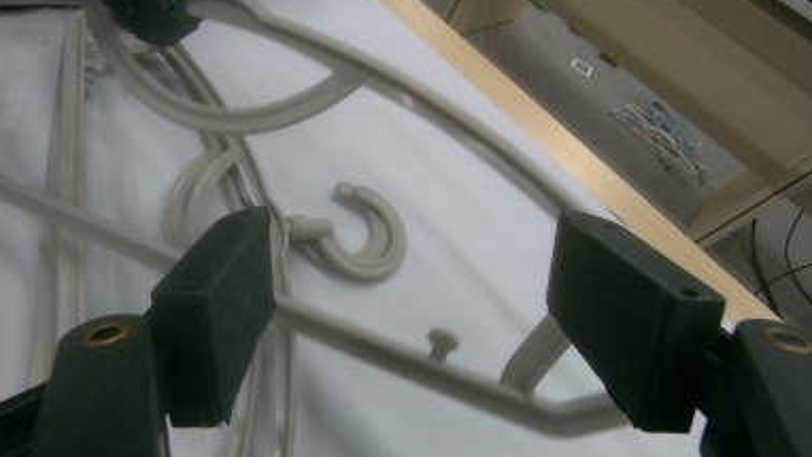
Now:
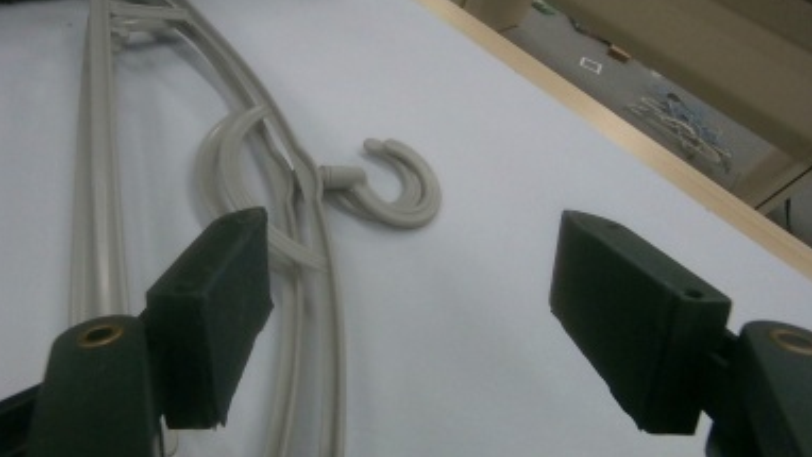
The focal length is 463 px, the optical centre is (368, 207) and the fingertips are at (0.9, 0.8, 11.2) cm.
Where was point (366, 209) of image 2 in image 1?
[330, 262]
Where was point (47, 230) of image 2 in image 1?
[10, 279]
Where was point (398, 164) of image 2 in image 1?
[368, 212]
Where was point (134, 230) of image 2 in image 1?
[99, 281]
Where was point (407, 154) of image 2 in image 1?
[377, 202]
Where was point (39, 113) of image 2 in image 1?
[7, 145]
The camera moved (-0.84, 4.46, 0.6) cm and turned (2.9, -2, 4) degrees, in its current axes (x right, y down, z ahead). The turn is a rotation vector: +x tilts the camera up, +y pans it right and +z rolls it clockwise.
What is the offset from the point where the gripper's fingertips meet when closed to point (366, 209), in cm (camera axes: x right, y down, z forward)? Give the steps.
Match in image 1: (330, 262)
Lens distortion: small
With the camera's turn undone = (330, 262) rotated by (-2.9, 2, -4) degrees = (351, 288)
Disparity in y = 288 - 209 = 79 px
Pixels from centre = 288 - 207 = 81 px
Depth = (focal length × move down - pixels from centre × move ahead) / disparity = (463 × 4.46 - 81 × 0.6) / 79 = (2064.98 - 48.6) / 79 = 2016.38 / 79 = 25.5 cm
Right of the camera = (x - centre x) × depth / focal length = (366 - 368) × 25.5 / 463 = -0.1 cm
Down from the camera = (y - centre y) × depth / focal length = (209 - 207) × 25.5 / 463 = 0.1 cm
Offset = (right, down, depth) - fingertips = (-0.1, 0.1, 25.5) - (0.9, 0.8, 11.2) = (-1.0, -0.7, 14.3) cm
Would closing now pinch that exact spot? no
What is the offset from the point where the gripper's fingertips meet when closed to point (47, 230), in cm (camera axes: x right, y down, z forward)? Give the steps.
Match in image 1: (10, 279)
Lens distortion: small
With the camera's turn undone = (10, 279) rotated by (-2.9, 2, -4) degrees = (38, 325)
Disparity in y = 325 - 230 = 95 px
Pixels from centre = 325 - 207 = 118 px
Depth = (focal length × move down - pixels from centre × move ahead) / disparity = (463 × 4.46 - 118 × 0.6) / 95 = (2064.98 - 70.8) / 95 = 1994.18 / 95 = 21.0 cm
Right of the camera = (x - centre x) × depth / focal length = (47 - 368) × 21.0 / 463 = -14.6 cm
Down from the camera = (y - centre y) × depth / focal length = (230 - 207) × 21.0 / 463 = 1.0 cm
Offset = (right, down, depth) - fingertips = (-14.6, 1.0, 21.0) - (0.9, 0.8, 11.2) = (-15.5, 0.2, 9.8) cm
Would closing now pinch that exact spot? no
